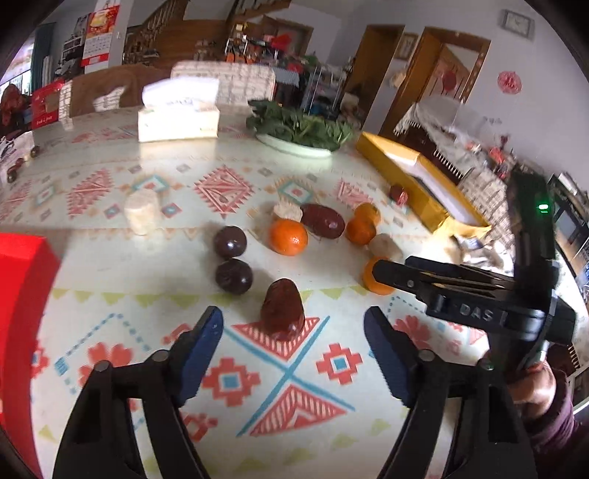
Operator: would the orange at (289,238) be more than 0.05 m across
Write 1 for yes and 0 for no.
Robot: 0
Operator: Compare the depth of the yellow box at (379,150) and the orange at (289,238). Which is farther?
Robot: yellow box
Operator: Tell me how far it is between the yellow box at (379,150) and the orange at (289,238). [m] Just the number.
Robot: 0.353
